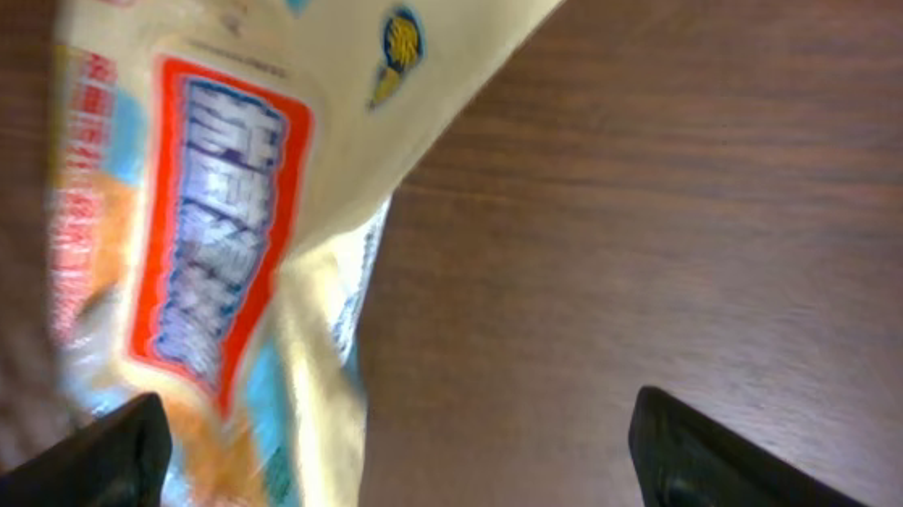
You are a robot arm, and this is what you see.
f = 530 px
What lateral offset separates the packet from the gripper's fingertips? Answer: 2.7 centimetres left, approximately.
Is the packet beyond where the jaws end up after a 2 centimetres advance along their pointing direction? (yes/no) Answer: yes
